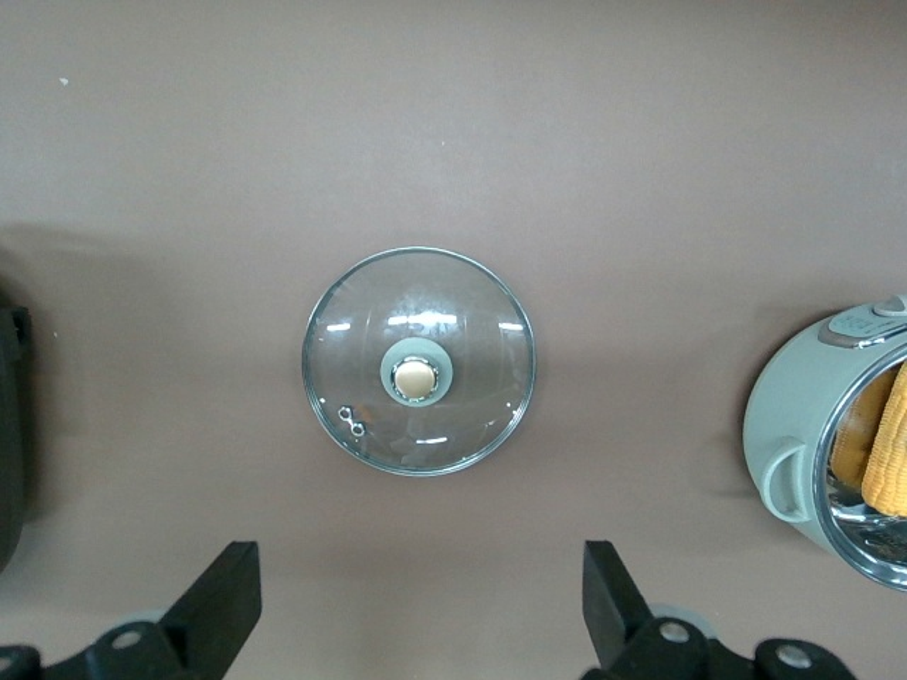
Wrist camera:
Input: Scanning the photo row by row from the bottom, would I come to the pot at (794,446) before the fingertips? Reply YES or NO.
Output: NO
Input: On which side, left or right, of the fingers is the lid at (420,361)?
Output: left
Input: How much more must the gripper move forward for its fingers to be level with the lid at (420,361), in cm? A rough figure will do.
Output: 37 centimeters
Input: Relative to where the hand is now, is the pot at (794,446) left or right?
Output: right
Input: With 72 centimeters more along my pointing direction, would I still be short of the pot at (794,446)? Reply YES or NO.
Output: NO
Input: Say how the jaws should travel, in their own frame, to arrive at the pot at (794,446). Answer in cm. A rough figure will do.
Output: 30 centimeters right, then 5 centimeters down, then 30 centimeters forward
